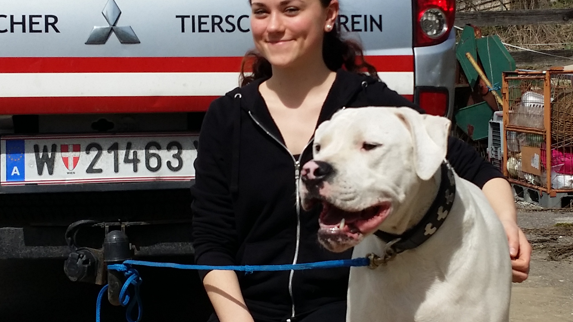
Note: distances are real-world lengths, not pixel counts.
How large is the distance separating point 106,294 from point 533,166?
20.4 feet

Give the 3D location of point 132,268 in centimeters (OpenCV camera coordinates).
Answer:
(-55, 38, 370)

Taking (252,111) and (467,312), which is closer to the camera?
(467,312)

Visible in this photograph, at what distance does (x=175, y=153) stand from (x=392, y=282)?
53.7 inches

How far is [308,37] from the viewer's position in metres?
3.00

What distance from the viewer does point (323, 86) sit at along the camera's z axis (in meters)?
3.13

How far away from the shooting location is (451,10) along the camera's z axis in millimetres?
3705

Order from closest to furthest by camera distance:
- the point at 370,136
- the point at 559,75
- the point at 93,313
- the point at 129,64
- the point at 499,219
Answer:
the point at 370,136 → the point at 499,219 → the point at 129,64 → the point at 93,313 → the point at 559,75

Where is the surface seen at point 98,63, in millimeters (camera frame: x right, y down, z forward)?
(-631, -328, 3504)

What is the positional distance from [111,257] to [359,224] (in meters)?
1.44

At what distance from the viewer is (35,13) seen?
11.3 ft

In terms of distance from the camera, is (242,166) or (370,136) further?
(242,166)

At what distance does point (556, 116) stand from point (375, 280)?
7.58 meters

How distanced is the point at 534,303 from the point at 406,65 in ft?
8.10

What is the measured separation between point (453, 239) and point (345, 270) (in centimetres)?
71

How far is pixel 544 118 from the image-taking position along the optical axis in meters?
9.66

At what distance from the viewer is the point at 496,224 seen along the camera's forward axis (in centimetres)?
267

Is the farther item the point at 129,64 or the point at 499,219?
the point at 129,64

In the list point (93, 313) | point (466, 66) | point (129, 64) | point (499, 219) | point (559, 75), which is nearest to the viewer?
point (499, 219)

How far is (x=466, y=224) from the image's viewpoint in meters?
2.50

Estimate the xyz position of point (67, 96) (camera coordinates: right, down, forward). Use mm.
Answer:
(-734, -216, 3499)

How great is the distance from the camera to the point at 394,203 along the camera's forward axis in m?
2.32

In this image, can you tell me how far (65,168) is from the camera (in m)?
3.59
